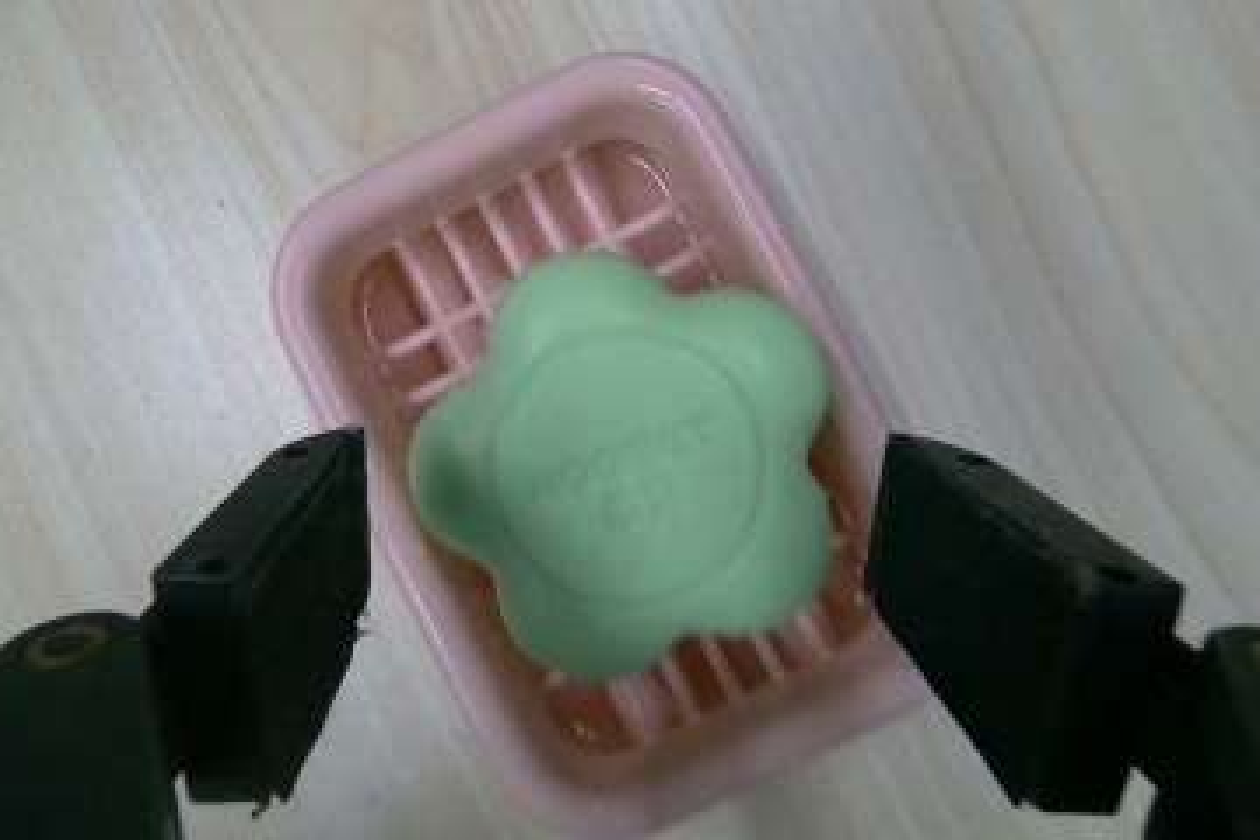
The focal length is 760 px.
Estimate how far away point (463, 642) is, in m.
0.126
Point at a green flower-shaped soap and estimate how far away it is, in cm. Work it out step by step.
Location: (621, 484)
Edges: (615, 256), (625, 676)
Span in pixels = √((625 - 615)² + (676 - 256)²) = 420 px
Real span ≈ 6.1 cm
Depth = focal length × real span / span in pixels = 760 × 6.1 / 420 = 11.0 cm
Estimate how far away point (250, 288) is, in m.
0.163
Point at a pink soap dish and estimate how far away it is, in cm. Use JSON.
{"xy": [330, 264], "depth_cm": 12.9}
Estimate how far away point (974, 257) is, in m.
0.153
